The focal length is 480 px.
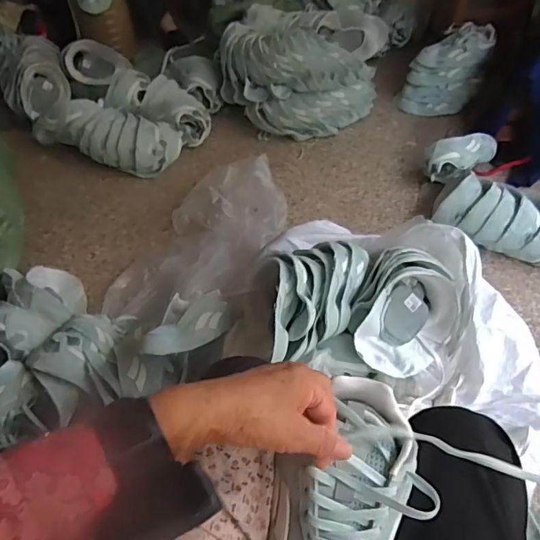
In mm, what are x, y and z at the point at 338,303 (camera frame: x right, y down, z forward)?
(115, 56, 807)

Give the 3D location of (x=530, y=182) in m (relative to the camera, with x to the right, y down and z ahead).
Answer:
(0.750, -0.252, 1.363)

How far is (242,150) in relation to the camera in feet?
5.021

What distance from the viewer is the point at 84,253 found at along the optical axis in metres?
1.229

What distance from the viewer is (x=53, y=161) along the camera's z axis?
59.27 inches

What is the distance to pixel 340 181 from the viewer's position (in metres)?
1.416

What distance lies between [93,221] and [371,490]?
3.679 feet

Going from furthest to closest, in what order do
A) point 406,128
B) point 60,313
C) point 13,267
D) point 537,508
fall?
1. point 406,128
2. point 13,267
3. point 60,313
4. point 537,508

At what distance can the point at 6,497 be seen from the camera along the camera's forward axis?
0.867ft

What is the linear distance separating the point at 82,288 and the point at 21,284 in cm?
17.2

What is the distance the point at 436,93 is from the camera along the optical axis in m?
1.603

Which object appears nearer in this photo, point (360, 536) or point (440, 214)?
point (360, 536)

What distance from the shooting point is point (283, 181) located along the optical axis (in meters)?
1.411

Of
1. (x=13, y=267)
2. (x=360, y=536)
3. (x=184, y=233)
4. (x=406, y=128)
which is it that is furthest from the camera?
(x=406, y=128)

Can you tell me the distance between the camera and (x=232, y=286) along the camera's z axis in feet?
3.412

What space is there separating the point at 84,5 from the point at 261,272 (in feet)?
4.861

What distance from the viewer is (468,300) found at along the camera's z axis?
842 mm

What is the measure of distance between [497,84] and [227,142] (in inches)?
38.76

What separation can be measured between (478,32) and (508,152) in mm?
438

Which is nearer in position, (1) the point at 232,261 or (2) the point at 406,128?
(1) the point at 232,261

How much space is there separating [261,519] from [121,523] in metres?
0.158

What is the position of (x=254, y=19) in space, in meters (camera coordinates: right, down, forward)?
(-0.050, -0.833, 1.587)

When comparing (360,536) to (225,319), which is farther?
(225,319)
